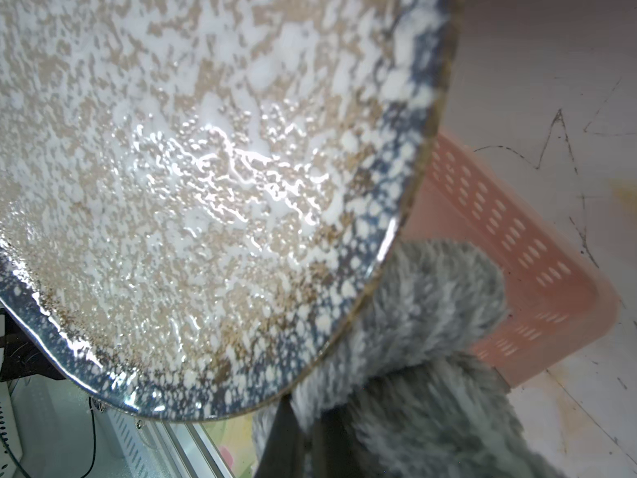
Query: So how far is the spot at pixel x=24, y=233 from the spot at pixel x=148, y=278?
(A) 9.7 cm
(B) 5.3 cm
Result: (A) 9.7 cm
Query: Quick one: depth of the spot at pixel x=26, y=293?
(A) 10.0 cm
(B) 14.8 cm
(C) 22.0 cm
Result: (B) 14.8 cm
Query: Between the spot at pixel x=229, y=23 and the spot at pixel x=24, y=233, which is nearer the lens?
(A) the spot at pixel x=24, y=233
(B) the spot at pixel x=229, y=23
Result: (B) the spot at pixel x=229, y=23
